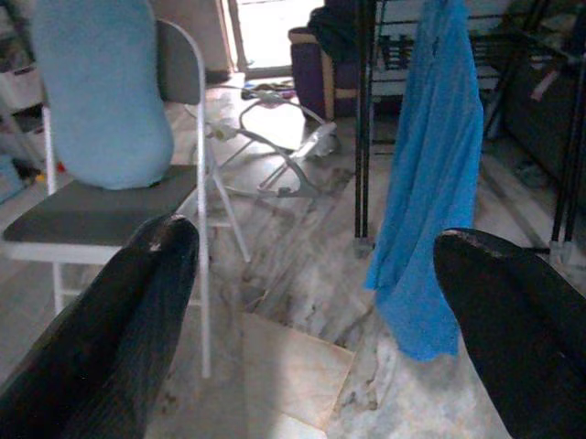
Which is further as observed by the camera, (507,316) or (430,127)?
(430,127)

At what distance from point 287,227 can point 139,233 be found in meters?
1.219

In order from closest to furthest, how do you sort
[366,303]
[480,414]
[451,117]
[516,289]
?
[516,289]
[451,117]
[480,414]
[366,303]

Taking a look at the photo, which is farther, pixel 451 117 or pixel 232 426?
pixel 232 426

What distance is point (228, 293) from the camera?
3.545 ft

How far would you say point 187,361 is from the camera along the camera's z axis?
0.910 meters

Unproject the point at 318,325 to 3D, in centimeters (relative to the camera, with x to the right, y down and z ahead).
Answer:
(5.9, 27.8, 96.6)

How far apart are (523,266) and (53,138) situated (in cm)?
98.3

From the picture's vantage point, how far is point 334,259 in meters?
1.157

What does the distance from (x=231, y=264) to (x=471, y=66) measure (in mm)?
900

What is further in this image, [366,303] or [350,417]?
[366,303]

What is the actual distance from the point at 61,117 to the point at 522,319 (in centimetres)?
95.0

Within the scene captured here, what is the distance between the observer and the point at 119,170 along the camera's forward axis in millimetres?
814

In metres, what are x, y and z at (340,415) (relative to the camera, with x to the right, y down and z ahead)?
(0.095, 0.419, 0.783)

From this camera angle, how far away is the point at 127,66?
749mm

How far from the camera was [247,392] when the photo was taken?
0.839 meters

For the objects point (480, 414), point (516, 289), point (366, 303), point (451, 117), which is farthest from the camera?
point (366, 303)

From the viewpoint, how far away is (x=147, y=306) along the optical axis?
0.067 m

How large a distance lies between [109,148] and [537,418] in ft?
2.885

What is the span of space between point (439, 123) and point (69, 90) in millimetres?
745

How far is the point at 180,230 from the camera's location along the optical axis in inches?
3.47

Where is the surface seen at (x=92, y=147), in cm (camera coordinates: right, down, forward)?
(-44.1, -15.4, 80.6)

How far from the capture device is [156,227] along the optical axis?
0.086 metres
